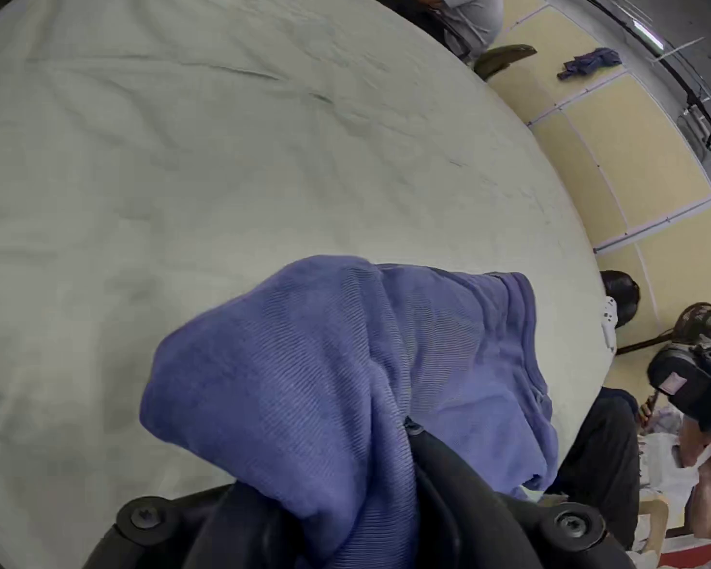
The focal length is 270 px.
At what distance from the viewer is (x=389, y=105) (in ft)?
0.845

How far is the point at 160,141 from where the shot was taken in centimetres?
11.4

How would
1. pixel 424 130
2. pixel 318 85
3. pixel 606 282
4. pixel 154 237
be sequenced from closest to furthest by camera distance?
pixel 154 237 → pixel 318 85 → pixel 424 130 → pixel 606 282

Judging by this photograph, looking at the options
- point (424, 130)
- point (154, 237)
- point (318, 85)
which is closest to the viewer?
point (154, 237)

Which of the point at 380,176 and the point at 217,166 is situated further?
the point at 380,176

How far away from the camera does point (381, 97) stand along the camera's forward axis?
0.256m

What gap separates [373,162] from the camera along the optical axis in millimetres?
206

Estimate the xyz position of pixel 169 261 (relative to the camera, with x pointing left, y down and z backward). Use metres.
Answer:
(0.083, -0.011, -0.106)

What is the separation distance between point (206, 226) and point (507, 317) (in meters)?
0.207

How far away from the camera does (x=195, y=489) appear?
0.080 m

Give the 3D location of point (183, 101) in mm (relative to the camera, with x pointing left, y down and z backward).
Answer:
(110, -116, -127)

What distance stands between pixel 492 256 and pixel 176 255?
11.08 inches

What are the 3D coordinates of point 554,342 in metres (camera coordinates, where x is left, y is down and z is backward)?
(-0.284, 0.082, -0.319)

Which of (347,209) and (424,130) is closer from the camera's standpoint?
(347,209)

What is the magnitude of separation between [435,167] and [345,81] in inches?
5.07

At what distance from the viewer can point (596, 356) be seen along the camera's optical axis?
19.56 inches

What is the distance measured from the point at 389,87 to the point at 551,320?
38.7 cm

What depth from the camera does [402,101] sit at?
0.282m

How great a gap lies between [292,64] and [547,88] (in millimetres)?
2157

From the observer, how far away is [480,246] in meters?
0.262

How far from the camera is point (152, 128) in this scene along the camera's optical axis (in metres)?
0.112

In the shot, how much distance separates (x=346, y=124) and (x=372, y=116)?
0.045m
